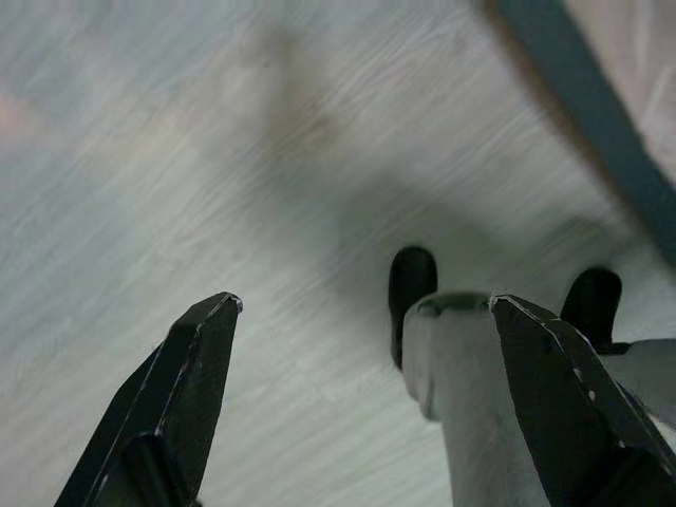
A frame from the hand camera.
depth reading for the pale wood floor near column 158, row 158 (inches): 26.4
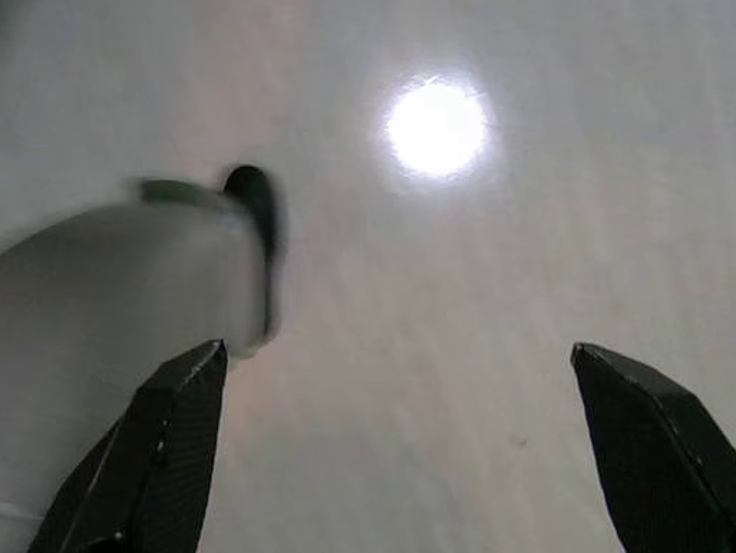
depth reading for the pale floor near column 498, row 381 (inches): 23.9
